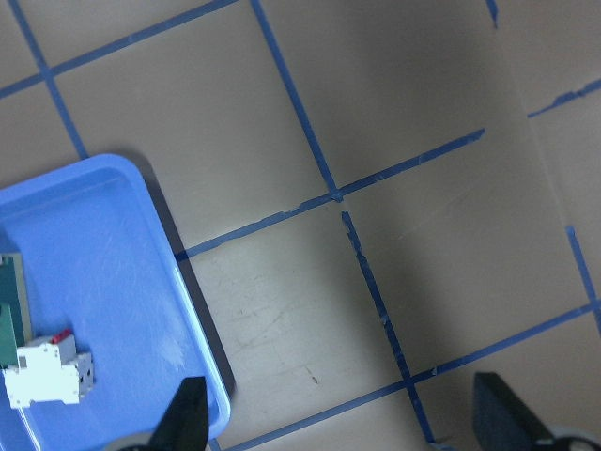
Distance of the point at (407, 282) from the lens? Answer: 50.3 centimetres.
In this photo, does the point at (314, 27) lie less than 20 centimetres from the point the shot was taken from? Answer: No.
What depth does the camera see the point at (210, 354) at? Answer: 47.1 centimetres.
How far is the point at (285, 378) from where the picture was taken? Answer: 50.7 centimetres.
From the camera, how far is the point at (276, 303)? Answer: 49.8 centimetres.
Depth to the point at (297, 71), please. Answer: 47.4 centimetres.
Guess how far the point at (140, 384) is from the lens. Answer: 49.7 centimetres.
